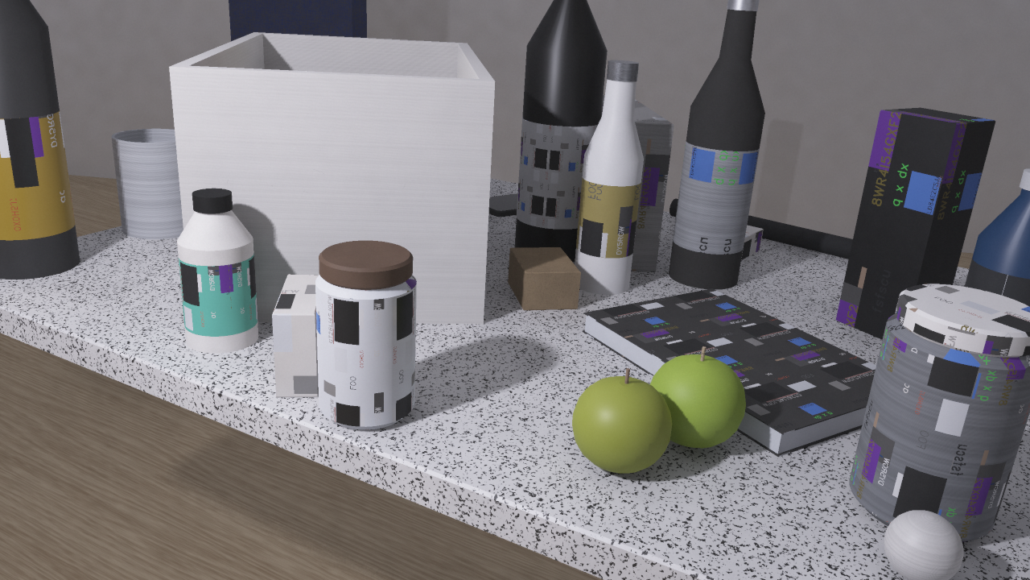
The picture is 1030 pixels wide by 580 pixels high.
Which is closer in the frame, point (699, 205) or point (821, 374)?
point (821, 374)

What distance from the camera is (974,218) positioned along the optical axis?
11.721 feet

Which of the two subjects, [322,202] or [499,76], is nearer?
[322,202]

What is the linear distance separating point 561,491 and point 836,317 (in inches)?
16.97

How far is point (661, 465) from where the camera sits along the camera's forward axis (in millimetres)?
561

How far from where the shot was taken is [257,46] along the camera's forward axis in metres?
0.964

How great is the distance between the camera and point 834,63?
3.418 m

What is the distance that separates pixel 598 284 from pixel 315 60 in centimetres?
46.0

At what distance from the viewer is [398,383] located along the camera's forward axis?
574 mm

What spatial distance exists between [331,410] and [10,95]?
452 mm

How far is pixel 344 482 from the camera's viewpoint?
1749 mm

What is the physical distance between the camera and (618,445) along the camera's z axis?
51.8cm

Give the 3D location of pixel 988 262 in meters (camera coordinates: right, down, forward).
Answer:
(0.370, -0.022, 0.646)

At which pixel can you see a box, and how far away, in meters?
(912, 209), 0.743 meters

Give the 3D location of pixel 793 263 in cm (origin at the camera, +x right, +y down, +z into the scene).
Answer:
(33.5, -3.2, 99.6)

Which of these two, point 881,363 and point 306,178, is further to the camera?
point 306,178

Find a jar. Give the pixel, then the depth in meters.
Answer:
[945,408], 0.466 meters

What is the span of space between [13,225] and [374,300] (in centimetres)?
46.0

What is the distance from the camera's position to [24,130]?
76.4 centimetres
